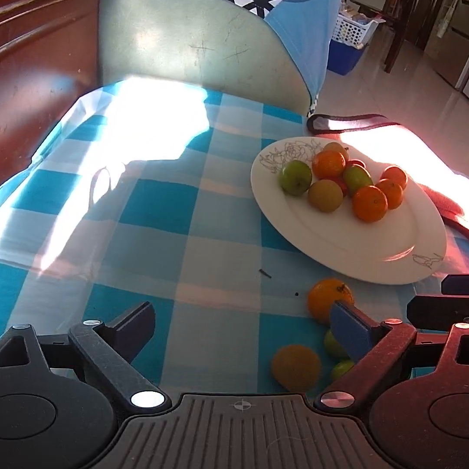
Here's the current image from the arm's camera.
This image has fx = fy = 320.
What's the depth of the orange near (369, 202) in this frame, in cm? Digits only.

27.0

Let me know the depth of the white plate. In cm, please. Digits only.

26.7

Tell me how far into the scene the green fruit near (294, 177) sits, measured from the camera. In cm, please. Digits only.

27.7

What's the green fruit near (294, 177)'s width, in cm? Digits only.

3.0

